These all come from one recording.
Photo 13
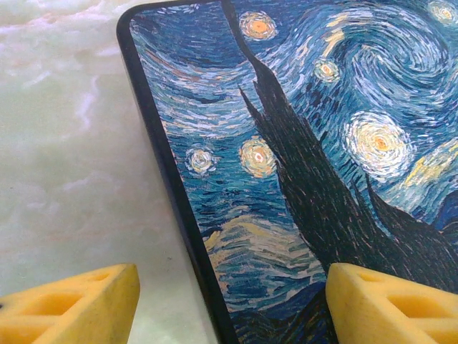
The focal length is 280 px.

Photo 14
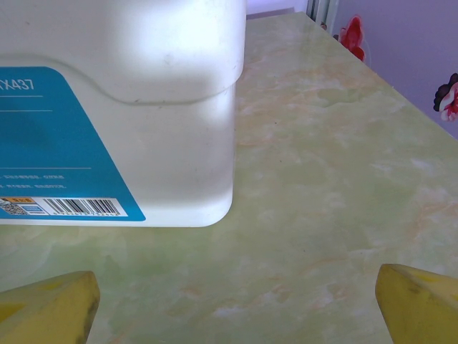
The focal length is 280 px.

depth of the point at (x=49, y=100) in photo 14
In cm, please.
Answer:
9.6 cm
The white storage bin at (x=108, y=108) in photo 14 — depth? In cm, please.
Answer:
9.7 cm
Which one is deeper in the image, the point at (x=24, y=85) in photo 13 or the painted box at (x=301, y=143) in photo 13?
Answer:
the point at (x=24, y=85) in photo 13
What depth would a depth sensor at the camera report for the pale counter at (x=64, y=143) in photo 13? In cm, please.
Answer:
17.4 cm
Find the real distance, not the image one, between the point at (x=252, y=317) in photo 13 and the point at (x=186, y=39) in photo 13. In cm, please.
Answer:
10.3 cm
